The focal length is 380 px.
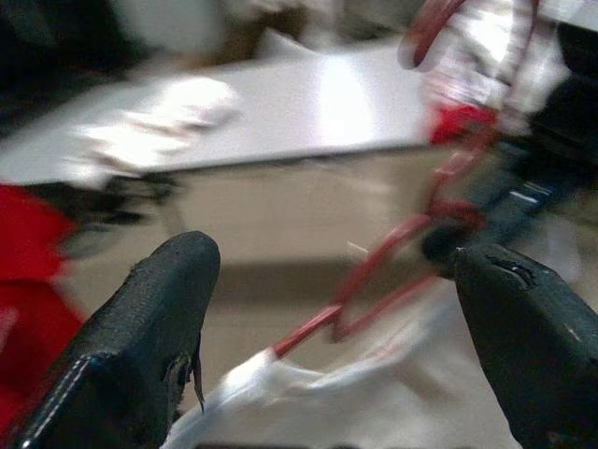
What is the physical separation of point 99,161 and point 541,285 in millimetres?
699

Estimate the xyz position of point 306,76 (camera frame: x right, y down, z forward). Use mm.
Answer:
(8, -354, 868)

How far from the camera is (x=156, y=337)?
6.4cm

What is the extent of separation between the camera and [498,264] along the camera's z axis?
0.273ft

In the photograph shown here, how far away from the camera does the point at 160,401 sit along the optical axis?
0.067 m

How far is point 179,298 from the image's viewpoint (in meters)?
0.072

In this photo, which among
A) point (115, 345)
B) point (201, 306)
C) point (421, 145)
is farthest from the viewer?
point (421, 145)

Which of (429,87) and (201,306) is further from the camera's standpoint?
(429,87)

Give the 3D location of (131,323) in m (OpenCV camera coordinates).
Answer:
(-0.028, 0.015, 0.061)

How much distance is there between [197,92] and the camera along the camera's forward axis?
29.15 inches

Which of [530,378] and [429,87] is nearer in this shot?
[530,378]

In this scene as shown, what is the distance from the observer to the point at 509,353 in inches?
3.03

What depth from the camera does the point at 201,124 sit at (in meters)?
0.742

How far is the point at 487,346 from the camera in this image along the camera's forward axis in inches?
3.35

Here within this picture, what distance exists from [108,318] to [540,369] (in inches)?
3.02

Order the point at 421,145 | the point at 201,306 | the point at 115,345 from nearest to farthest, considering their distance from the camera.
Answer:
the point at 115,345
the point at 201,306
the point at 421,145

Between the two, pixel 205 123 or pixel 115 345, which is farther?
pixel 205 123

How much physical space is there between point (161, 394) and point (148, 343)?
12mm

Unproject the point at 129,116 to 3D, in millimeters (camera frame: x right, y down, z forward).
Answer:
(-325, -211, 697)

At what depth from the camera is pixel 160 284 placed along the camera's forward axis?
70mm
